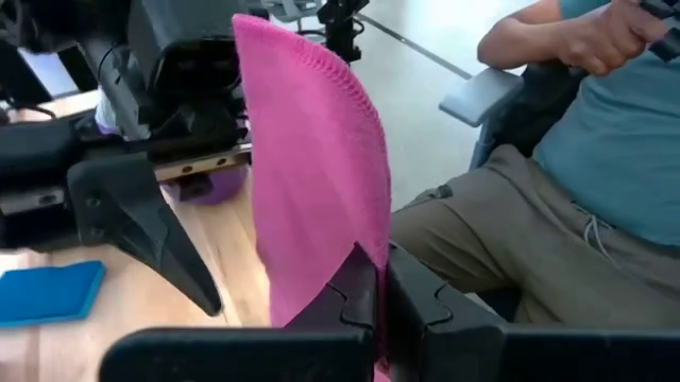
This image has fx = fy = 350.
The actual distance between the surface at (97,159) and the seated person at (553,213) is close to 67.8 centimeters.
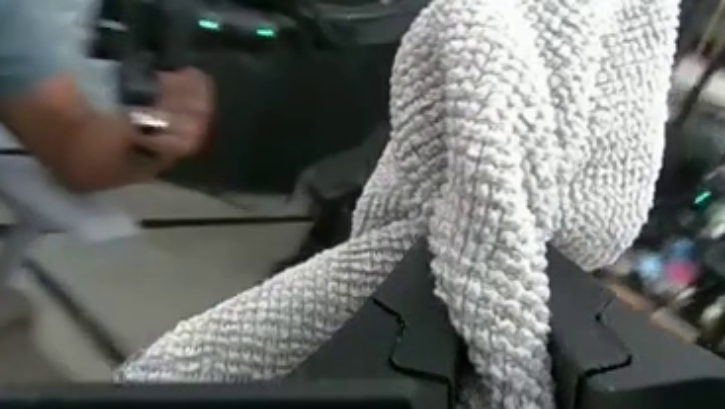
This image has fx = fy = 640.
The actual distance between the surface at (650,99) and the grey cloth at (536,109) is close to 3.6 centimeters.
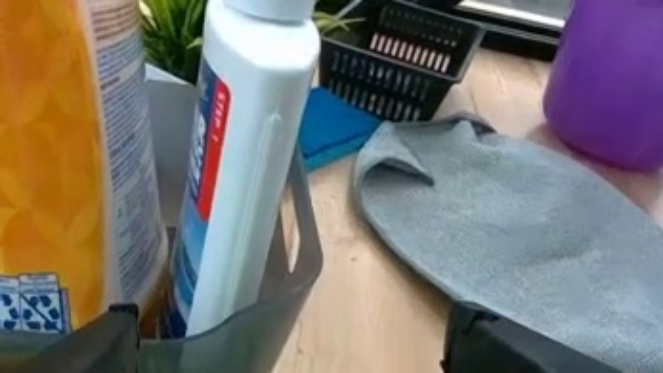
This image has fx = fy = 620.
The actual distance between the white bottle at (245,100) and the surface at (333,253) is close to 19.1 centimeters.
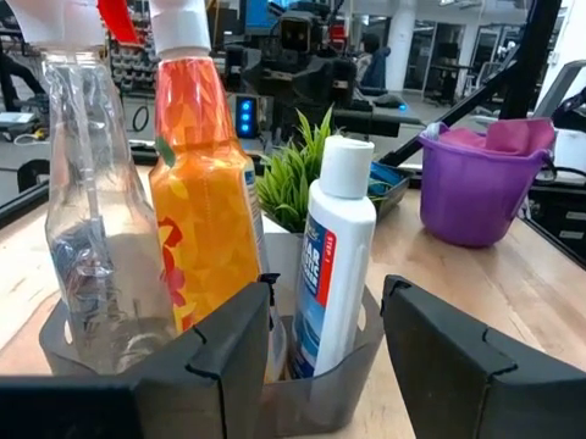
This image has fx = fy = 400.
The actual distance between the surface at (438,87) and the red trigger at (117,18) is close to 473.8 centimeters.
